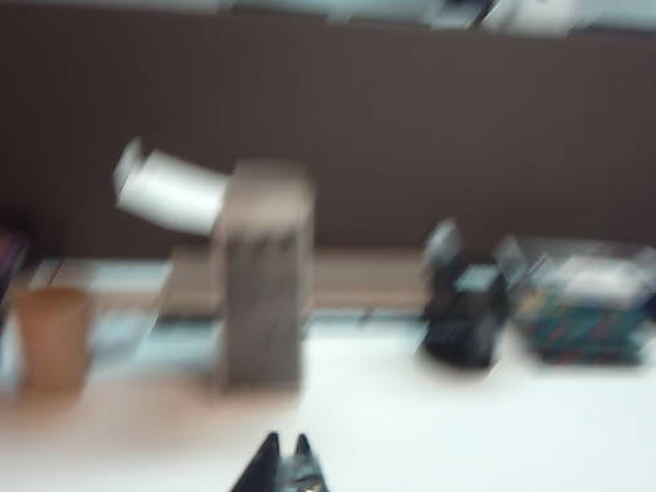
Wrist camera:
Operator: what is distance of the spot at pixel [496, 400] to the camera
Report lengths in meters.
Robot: 0.56
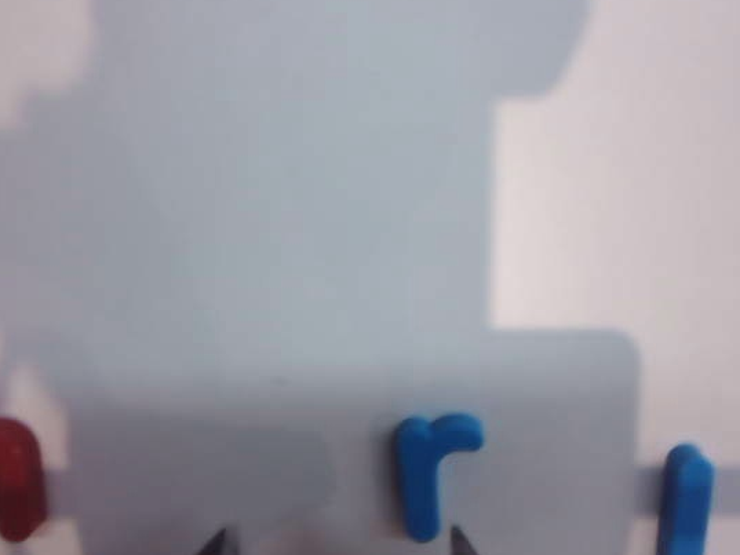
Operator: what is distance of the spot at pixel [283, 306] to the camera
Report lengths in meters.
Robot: 0.12
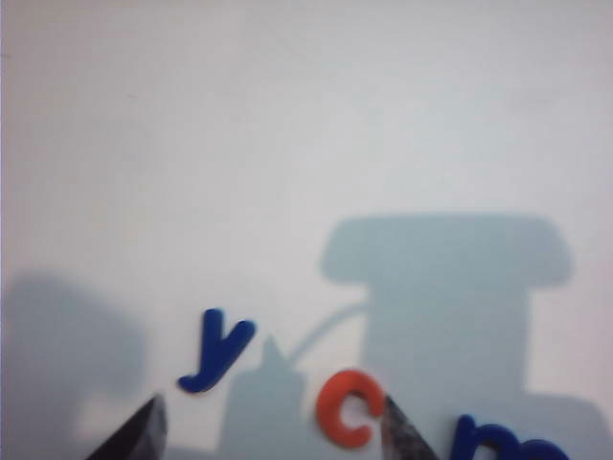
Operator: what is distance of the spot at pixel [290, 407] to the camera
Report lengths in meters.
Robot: 0.16
